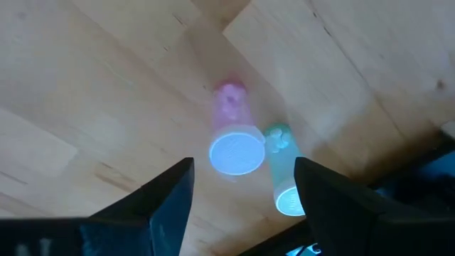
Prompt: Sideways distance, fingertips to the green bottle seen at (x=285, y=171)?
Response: 2.5 cm right

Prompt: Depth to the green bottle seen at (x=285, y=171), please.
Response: 14.1 cm

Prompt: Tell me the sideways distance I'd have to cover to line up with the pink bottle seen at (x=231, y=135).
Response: 0.9 cm left

